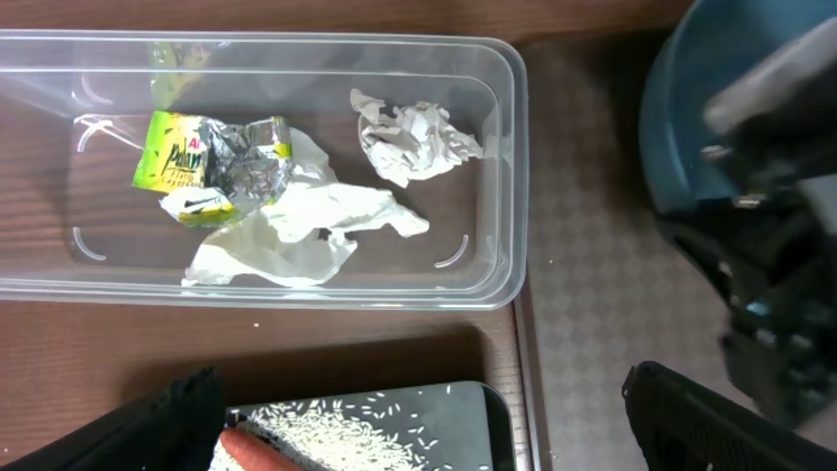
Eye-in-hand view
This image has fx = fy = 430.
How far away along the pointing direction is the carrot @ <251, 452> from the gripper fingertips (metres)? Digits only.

0.117

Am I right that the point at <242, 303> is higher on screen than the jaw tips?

yes

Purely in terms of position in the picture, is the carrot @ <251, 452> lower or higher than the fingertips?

lower

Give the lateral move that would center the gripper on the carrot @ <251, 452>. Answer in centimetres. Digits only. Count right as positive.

-11.2

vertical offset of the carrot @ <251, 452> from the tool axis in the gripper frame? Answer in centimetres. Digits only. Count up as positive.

-18.0

